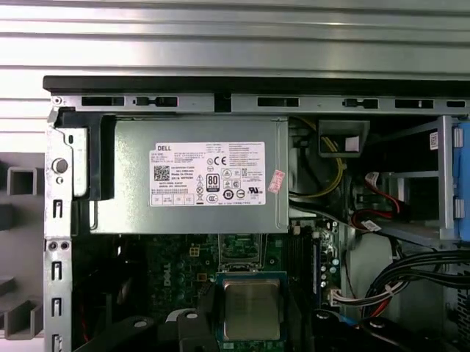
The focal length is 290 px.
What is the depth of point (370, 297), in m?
0.291
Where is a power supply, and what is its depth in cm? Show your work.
Position in the image: (192, 177)
Endpoints: (114, 174), (274, 174)
Apparent size = 274 − 114 = 160 px
Real size ≈ 10.7 cm
Depth = focal length × real size ÷ apparent size = 290 × 10.7 ÷ 160 = 19.4 cm
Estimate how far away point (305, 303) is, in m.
0.122
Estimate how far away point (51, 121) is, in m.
0.179
